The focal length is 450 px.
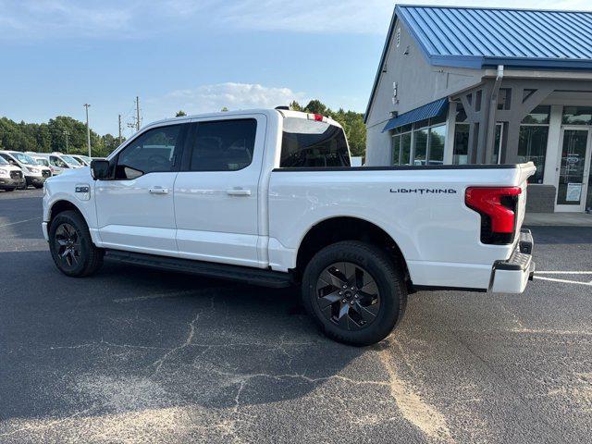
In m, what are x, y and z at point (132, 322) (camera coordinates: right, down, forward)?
(-1.56, 0.96, 4.29)

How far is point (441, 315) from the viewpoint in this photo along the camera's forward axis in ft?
14.9

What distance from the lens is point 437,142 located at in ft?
44.6

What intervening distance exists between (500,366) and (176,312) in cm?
303

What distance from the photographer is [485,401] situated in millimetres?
2988

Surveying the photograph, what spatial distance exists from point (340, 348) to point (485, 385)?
3.71ft

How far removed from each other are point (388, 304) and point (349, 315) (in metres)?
0.37

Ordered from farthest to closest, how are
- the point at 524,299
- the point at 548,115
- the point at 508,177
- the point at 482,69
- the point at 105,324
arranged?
the point at 548,115
the point at 482,69
the point at 524,299
the point at 105,324
the point at 508,177

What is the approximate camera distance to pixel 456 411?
2885 mm

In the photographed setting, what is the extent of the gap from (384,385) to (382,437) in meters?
0.59

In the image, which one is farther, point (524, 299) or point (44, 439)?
point (524, 299)

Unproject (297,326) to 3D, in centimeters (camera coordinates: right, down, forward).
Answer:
(1, 99, 426)

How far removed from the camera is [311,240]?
4.16 metres

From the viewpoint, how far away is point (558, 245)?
26.6 feet

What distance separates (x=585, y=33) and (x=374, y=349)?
1338cm

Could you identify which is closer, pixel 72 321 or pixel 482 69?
pixel 72 321

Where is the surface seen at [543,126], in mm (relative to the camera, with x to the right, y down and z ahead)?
(6834, -2644, 12383)

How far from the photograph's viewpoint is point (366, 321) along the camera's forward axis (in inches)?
147

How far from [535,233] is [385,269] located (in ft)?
23.0

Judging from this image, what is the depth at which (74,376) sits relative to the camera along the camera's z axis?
3.27 m

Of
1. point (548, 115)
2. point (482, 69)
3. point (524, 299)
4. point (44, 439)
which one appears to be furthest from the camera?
point (548, 115)

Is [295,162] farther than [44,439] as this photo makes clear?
Yes

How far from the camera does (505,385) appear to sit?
320cm
